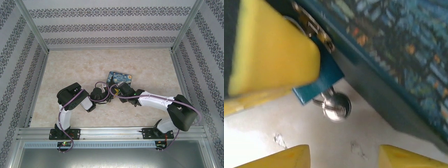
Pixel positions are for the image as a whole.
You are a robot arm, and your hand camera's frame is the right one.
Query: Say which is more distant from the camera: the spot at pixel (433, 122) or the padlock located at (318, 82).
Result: the padlock located at (318, 82)
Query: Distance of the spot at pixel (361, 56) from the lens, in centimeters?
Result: about 6.8 cm
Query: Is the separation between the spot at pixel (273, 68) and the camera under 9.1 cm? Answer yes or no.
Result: yes
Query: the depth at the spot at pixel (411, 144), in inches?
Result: about 5.5 in
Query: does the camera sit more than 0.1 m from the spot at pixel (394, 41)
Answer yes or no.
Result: no
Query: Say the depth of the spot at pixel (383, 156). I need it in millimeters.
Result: about 83 mm
